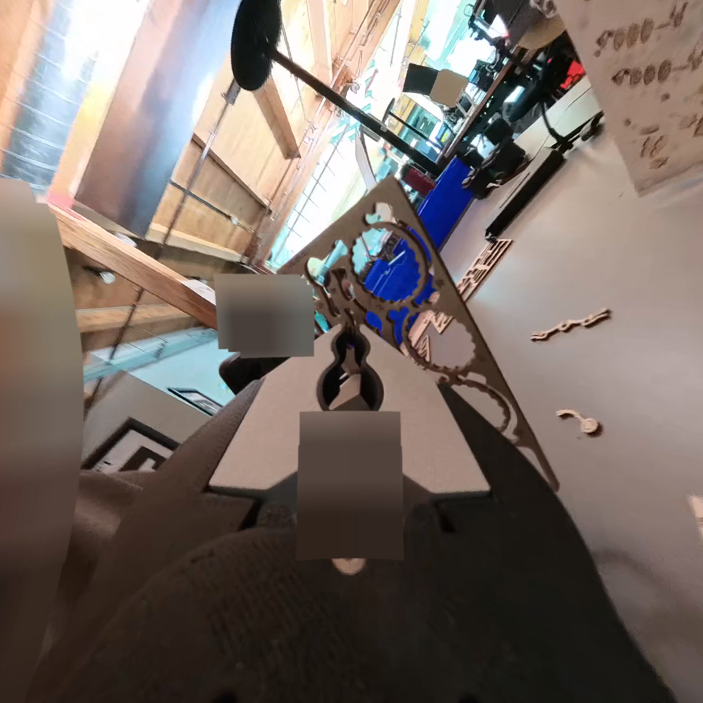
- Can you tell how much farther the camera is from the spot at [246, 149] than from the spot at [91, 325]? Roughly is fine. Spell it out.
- one hundred ten centimetres
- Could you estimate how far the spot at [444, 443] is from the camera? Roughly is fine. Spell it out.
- seven centimetres
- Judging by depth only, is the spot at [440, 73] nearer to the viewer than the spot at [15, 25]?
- no
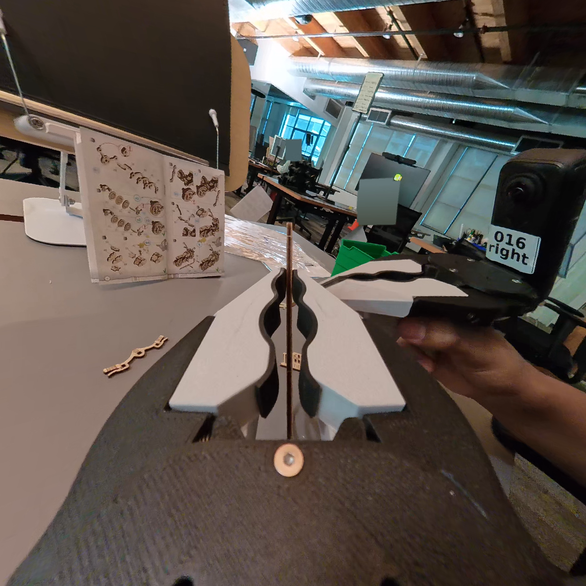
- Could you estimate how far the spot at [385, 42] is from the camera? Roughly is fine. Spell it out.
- four hundred twenty-two centimetres
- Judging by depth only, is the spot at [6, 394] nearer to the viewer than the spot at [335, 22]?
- yes
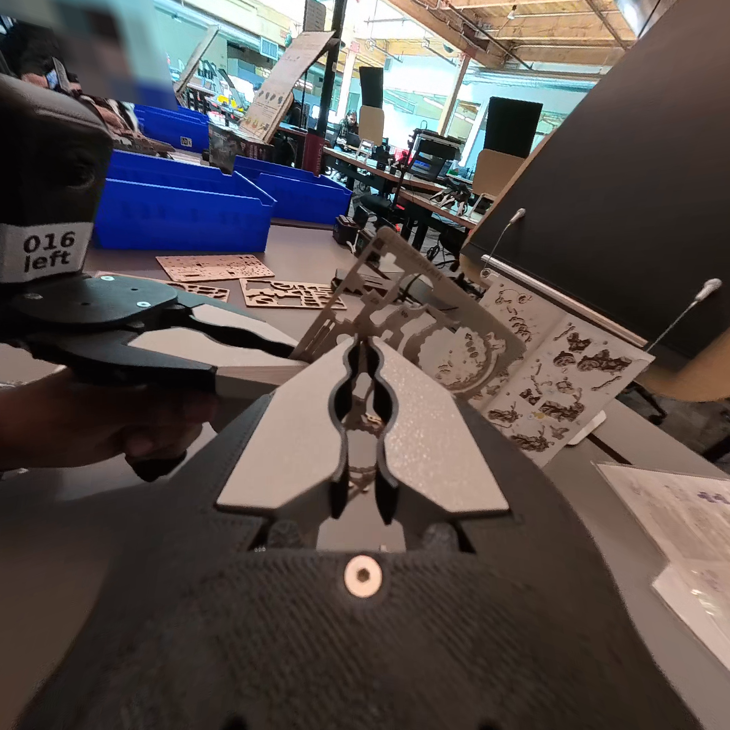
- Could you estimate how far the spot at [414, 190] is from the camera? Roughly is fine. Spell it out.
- two hundred forty-six centimetres
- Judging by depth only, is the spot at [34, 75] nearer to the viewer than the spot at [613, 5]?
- yes
